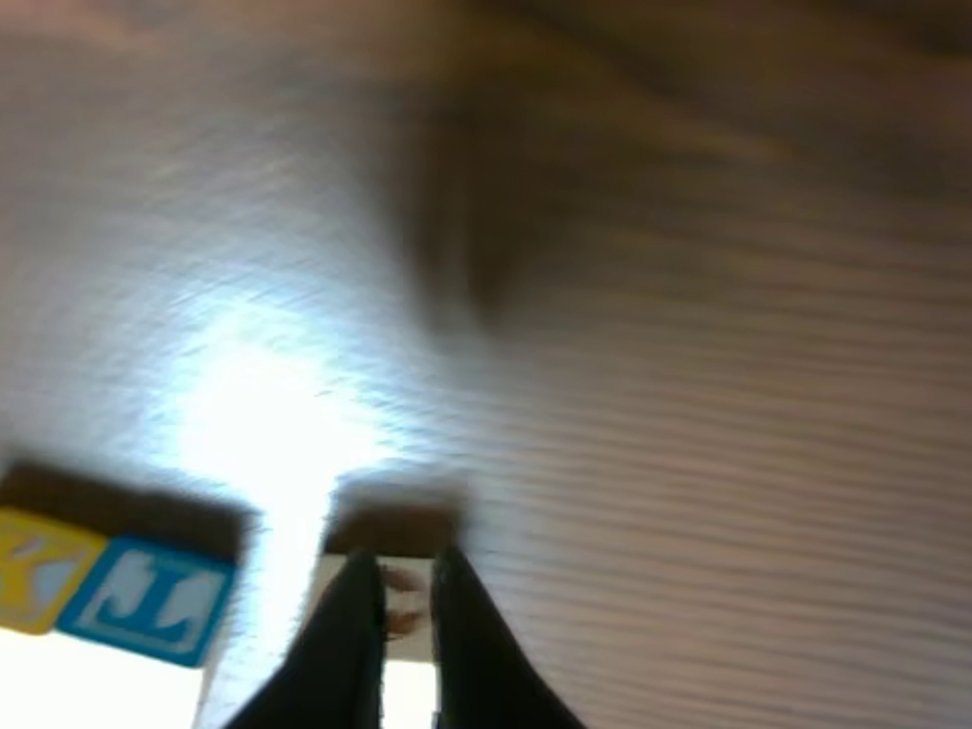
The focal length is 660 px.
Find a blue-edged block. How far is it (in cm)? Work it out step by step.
Location: (148, 604)
Endpoints: (85, 581), (220, 618)
Size in pixels = sqrt((220 - 85)**2 + (618 - 581)**2) = 140 px
Actual size ~ 2.8 cm
Distance from the camera = focal length * actual size / size in pixels = 660 * 2.8 / 140 = 13.2 cm
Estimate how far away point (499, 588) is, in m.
0.145
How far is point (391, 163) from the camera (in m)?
0.114
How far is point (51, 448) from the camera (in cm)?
13.7
